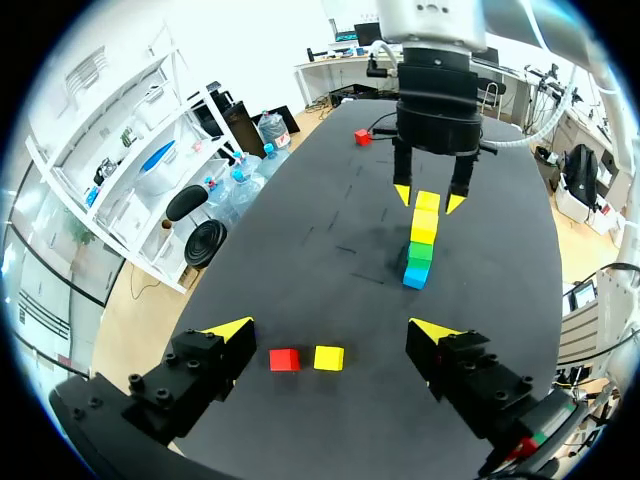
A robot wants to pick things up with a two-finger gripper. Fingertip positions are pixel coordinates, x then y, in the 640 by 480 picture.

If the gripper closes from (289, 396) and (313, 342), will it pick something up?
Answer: No

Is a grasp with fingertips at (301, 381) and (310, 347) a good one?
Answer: No

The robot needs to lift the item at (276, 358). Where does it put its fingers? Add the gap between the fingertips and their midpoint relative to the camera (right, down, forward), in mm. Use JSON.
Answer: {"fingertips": [[263, 363], [313, 356]], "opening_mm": 77, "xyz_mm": [-59, 162, 259]}

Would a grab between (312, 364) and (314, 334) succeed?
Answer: No

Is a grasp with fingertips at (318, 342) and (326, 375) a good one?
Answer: Yes

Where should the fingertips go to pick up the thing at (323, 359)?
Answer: [[312, 357], [351, 359]]

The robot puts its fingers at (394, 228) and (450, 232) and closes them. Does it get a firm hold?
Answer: Yes

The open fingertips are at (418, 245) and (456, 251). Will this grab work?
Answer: No

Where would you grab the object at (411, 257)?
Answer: [[403, 231], [440, 238]]

